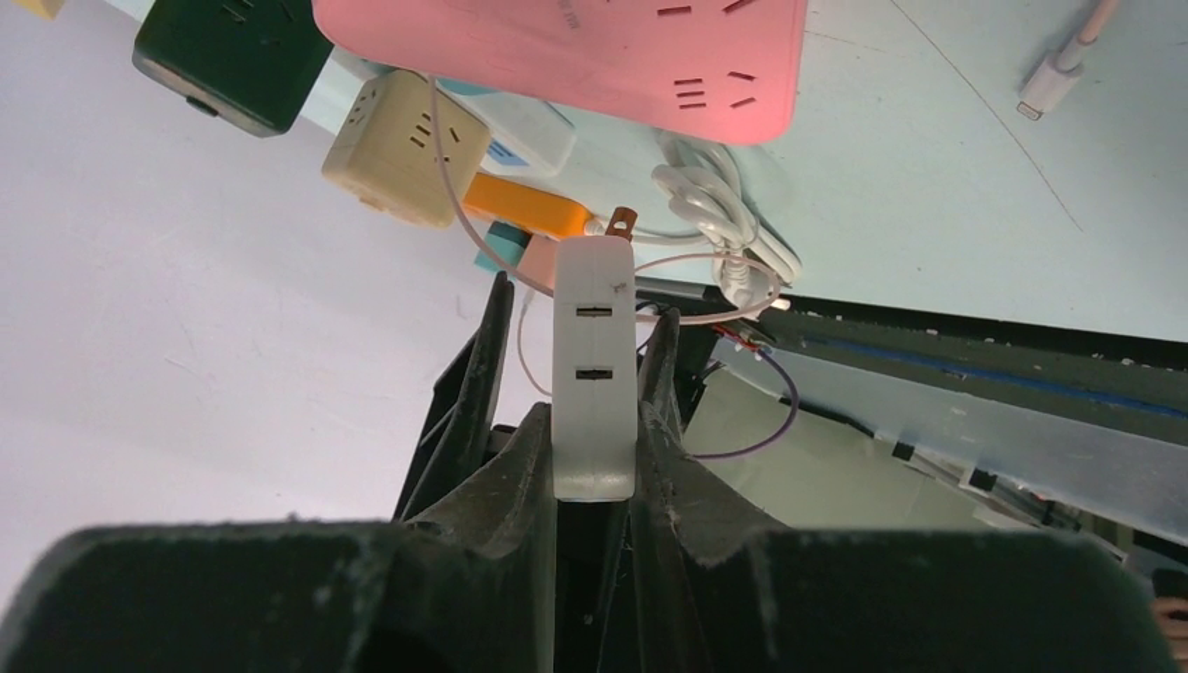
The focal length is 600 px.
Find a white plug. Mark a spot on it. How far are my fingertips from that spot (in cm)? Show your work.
Where the fingertips would meet: at (596, 408), depth ≈ 14.9 cm
White plug: at (594, 351), depth ≈ 12.3 cm
Forward = object depth - fingertip depth = 12.3 - 14.9 = -2.6 cm
Right of the fingertips ≈ 0.0 cm
Down from the fingertips ≈ -1.5 cm
Straight-line distance = √(forward² + right² + down²) = √((-2.6)² + 0.0² + (-1.5)²) = 3.0 cm
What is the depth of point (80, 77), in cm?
65.0
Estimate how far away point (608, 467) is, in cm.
11.9
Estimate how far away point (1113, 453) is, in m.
0.435
